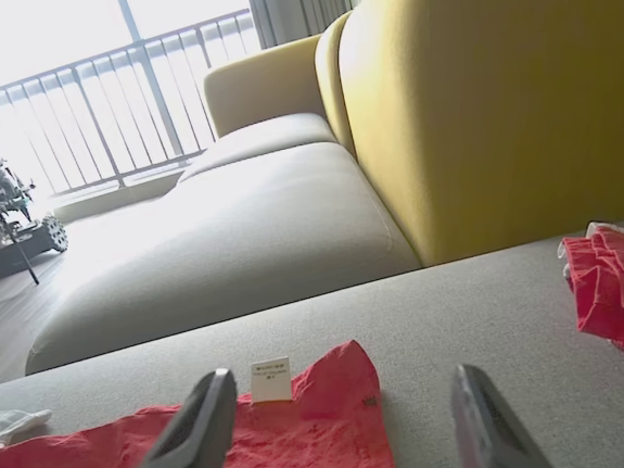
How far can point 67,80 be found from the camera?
3.983 metres

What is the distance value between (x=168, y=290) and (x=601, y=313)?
22.97 inches

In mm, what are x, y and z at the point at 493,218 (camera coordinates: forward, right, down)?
(636, 213, -17)

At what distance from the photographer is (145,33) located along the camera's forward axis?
392.9 centimetres

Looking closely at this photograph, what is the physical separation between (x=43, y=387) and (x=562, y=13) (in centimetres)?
62.0

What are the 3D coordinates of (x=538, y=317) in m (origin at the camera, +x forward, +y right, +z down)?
(0.358, 0.156, 0.056)

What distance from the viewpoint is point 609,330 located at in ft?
0.880

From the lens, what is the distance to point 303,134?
196.6cm

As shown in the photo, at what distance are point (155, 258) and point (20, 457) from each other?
0.572 meters

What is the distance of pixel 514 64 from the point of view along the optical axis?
1.943 feet

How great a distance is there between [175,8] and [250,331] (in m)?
3.846

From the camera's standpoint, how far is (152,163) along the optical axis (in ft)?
13.616

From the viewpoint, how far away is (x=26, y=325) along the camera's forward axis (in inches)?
79.21

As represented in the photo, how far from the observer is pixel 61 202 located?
408.8cm

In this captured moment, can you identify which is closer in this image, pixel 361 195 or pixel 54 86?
pixel 361 195

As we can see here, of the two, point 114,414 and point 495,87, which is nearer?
point 114,414

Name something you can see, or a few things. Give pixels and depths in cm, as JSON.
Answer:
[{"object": "yellow backrest", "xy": [508, 67], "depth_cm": 59.4}]

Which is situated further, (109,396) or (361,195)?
(361,195)
